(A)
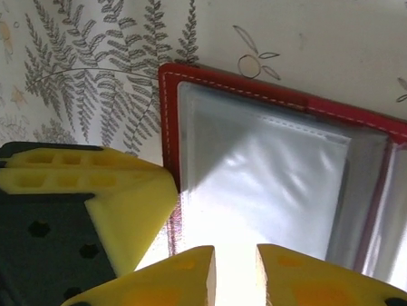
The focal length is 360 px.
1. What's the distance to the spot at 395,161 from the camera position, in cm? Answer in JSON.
{"estimate_cm": 8.9}
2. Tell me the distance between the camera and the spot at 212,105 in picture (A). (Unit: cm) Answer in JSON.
{"estimate_cm": 11.4}
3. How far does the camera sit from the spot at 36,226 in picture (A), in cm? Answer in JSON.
{"estimate_cm": 11.8}
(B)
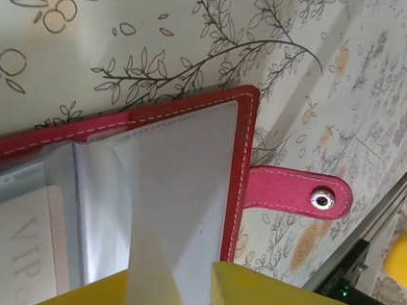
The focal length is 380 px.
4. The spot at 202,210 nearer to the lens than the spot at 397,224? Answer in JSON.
{"estimate": true}
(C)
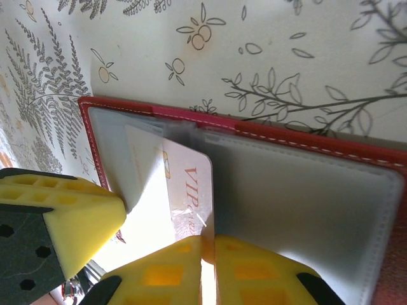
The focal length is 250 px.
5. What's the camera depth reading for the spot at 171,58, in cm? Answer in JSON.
{"estimate_cm": 9.1}
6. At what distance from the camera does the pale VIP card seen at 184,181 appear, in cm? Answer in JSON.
{"estimate_cm": 9.2}
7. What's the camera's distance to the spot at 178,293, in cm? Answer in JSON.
{"estimate_cm": 5.6}
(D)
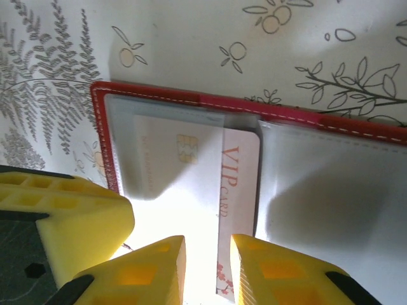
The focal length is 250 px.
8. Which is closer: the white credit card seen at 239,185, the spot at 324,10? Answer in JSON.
{"estimate": "spot at 324,10"}
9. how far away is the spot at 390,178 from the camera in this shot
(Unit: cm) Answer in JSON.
{"estimate_cm": 6.9}
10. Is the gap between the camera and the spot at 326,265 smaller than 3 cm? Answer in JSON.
{"estimate": false}
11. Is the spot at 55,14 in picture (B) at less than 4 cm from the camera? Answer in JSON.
{"estimate": false}
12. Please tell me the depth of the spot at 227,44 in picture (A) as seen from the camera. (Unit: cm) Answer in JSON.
{"estimate_cm": 11.5}
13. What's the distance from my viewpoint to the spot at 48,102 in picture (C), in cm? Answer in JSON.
{"estimate_cm": 18.1}
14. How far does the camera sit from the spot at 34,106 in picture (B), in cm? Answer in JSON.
{"estimate_cm": 8.1}
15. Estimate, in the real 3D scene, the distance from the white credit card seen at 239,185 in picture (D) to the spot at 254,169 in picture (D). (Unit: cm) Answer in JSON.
{"estimate_cm": 1.0}
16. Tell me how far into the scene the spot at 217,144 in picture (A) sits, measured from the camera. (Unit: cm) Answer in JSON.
{"estimate_cm": 11.8}
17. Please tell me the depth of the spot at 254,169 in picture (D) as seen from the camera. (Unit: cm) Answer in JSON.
{"estimate_cm": 8.9}
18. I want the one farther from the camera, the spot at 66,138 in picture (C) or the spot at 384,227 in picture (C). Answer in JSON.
{"estimate": "spot at 66,138 in picture (C)"}
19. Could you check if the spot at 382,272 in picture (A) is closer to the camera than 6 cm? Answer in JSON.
{"estimate": false}
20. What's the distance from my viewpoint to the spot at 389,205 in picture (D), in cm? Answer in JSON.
{"estimate_cm": 7.1}
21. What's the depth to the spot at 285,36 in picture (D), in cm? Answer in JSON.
{"estimate_cm": 7.2}
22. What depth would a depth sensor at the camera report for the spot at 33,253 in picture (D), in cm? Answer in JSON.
{"estimate_cm": 8.4}
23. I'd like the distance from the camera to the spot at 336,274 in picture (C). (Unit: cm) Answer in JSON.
{"estimate_cm": 7.4}
